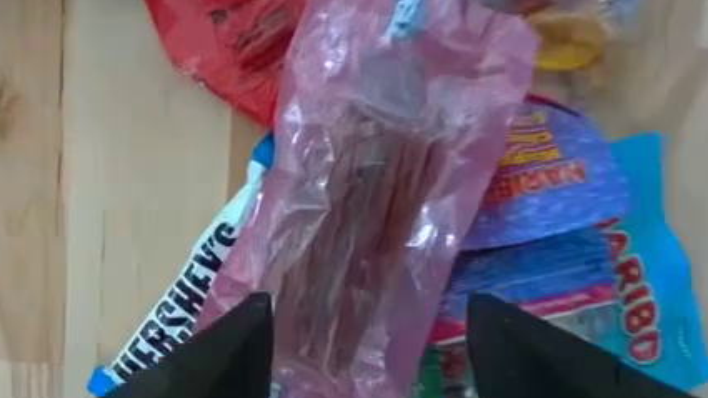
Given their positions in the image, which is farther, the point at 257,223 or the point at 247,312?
the point at 257,223

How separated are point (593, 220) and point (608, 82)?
0.046 m

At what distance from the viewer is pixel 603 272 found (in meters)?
0.141

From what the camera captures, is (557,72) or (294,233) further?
(557,72)

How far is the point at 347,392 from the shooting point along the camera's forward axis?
12.9 centimetres

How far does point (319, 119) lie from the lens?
0.122 m

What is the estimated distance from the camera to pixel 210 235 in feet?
0.452

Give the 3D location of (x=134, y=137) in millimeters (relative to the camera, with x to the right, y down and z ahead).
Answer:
(-59, -17, 143)

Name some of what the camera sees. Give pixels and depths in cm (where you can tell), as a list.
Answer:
- red packet [227,7]: 13.6 cm
- blue-and-silver mini bar [177,317]: 13.9 cm
- pink see-through packet [368,200]

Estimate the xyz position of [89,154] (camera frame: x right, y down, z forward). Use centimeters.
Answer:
(-7.2, -1.2, 14.3)

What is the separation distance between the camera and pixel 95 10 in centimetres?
14.0

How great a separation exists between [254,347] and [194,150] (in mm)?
75

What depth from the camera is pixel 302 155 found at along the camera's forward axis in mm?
122

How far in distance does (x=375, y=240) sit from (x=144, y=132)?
6.9 cm

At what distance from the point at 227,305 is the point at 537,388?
7.6 centimetres

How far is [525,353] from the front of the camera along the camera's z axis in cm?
8.2

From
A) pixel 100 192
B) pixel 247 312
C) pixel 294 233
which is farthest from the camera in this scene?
pixel 100 192

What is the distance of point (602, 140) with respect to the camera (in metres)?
0.134
